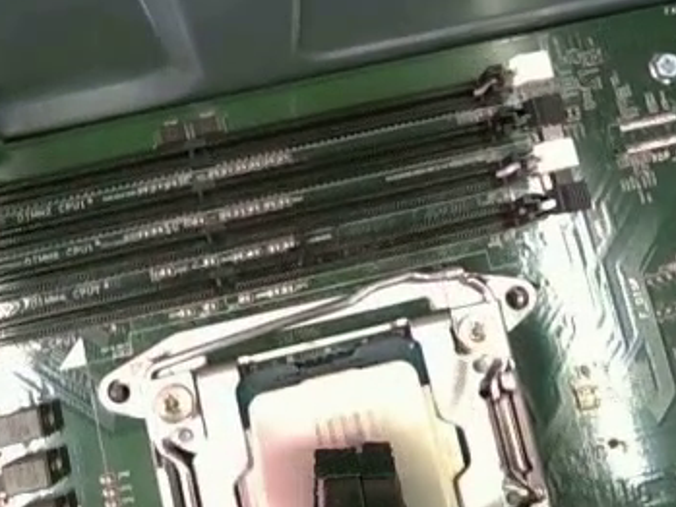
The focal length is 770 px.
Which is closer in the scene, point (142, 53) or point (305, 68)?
point (142, 53)

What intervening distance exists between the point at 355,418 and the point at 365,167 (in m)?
0.057

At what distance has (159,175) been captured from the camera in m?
0.178

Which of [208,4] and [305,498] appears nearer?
[208,4]

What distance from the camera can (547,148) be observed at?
0.170 meters

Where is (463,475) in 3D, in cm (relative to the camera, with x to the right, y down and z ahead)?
(2.7, 4.8, 17.4)

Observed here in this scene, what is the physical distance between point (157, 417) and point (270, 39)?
0.282 ft

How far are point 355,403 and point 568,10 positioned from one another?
0.350 ft

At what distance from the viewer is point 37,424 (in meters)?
0.169

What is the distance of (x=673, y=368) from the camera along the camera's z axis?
0.611 ft

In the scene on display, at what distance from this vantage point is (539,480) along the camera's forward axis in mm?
176

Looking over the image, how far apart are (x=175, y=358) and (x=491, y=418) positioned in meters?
0.072

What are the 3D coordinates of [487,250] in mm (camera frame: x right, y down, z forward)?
(35, -1, 184)

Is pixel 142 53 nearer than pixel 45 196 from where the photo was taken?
Yes

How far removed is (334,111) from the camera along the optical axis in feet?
0.598

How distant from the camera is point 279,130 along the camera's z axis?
0.595 feet

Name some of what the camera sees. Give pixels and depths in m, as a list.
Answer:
- cpu (277, 451): 0.171 m

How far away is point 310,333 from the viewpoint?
17.7 cm
